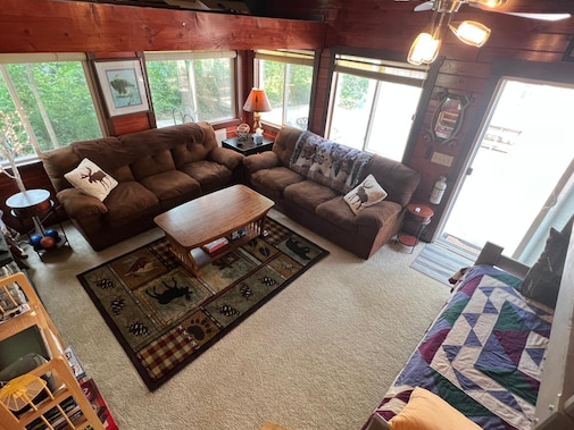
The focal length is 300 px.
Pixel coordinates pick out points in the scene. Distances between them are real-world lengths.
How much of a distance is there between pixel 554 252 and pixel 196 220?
8.97ft

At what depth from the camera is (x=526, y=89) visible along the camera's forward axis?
2.76m

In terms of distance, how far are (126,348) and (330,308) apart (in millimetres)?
1646

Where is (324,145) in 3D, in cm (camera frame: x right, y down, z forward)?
(49, -91, 384)

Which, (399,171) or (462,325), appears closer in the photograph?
(462,325)

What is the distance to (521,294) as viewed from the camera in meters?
2.03

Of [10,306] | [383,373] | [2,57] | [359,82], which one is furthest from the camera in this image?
[359,82]

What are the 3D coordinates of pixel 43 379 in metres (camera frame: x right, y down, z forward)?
(-1.11, 0.75, 1.36)

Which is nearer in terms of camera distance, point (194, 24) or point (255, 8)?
point (194, 24)

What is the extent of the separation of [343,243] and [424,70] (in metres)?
2.04

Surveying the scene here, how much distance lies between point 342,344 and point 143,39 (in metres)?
2.81

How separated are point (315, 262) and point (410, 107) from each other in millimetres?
2105

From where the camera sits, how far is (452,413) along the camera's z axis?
130 cm

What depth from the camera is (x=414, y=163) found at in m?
3.48

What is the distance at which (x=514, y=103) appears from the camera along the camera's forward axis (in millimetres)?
2813

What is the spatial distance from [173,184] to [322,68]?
96.3 inches

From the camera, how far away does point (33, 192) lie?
287cm

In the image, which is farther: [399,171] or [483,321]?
[399,171]

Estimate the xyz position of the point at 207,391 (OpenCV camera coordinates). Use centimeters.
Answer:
(-54, 119, 201)

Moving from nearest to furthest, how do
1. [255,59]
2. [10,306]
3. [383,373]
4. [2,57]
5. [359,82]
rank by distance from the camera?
[10,306], [383,373], [2,57], [359,82], [255,59]

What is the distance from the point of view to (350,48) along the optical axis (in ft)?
11.5

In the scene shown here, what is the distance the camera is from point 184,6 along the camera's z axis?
277cm

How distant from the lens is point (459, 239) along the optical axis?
365 cm
